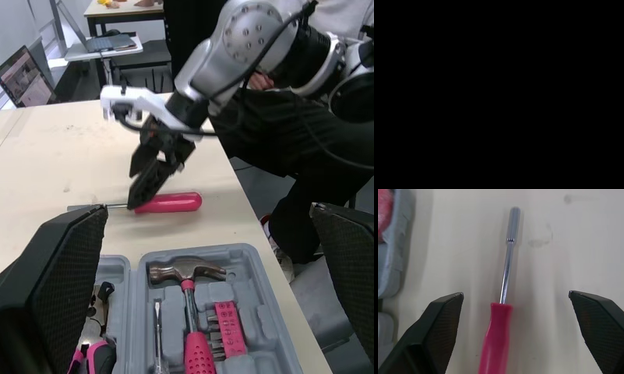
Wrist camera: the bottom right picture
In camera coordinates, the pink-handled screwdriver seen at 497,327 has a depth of twelve centimetres.
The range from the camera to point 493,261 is fourteen centimetres.
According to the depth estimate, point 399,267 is thirteen centimetres from the camera.
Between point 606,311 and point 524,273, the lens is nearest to point 606,311.
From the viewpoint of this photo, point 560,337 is thirteen centimetres away.
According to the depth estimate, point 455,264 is fifteen centimetres from the camera.
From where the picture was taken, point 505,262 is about fourteen centimetres away.
